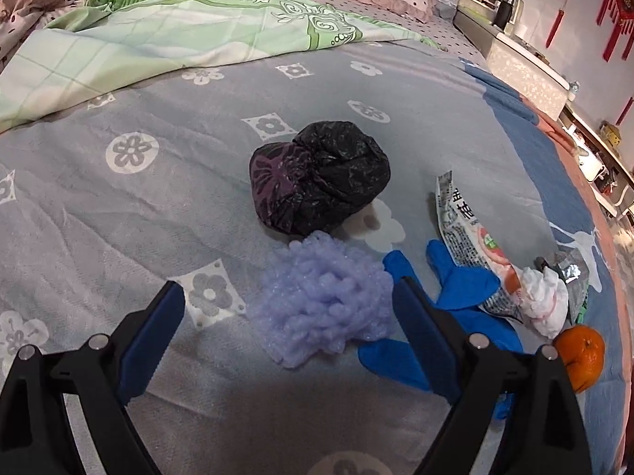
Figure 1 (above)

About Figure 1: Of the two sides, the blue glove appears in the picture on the right.
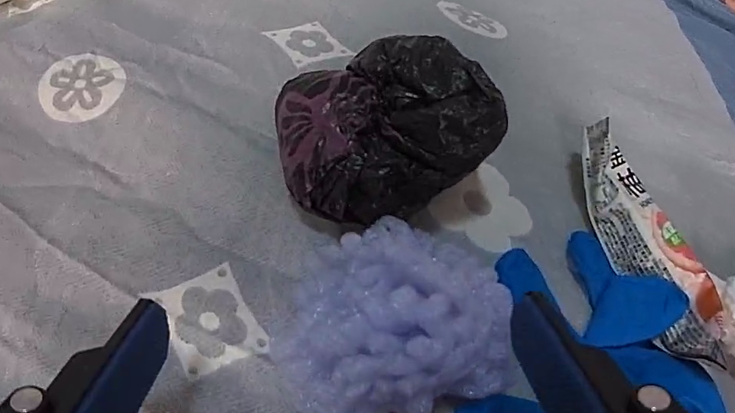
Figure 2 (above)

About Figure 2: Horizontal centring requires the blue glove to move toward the left.
